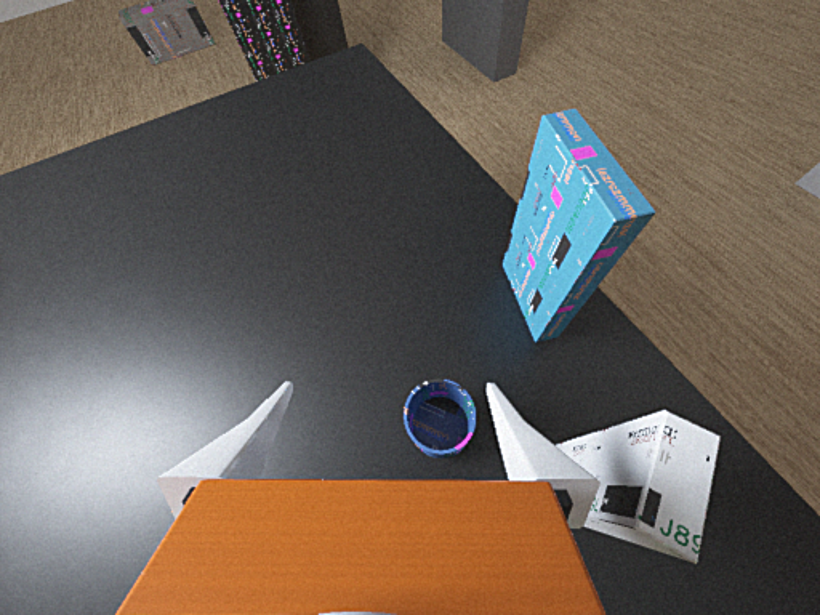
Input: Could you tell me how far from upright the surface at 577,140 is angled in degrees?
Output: 90
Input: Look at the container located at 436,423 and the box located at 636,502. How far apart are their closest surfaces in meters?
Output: 0.06
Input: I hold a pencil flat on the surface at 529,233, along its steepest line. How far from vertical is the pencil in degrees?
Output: 0
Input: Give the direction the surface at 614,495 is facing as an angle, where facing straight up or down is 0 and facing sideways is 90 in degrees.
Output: 90
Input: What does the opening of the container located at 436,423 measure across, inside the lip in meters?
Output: 0.05
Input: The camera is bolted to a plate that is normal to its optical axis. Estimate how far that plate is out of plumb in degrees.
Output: 62
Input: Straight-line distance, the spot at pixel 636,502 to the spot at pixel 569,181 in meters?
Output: 0.17
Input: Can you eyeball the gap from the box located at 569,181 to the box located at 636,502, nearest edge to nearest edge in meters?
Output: 0.09
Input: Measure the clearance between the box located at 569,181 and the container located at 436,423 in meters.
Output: 0.09
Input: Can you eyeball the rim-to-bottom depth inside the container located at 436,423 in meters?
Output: 0.05
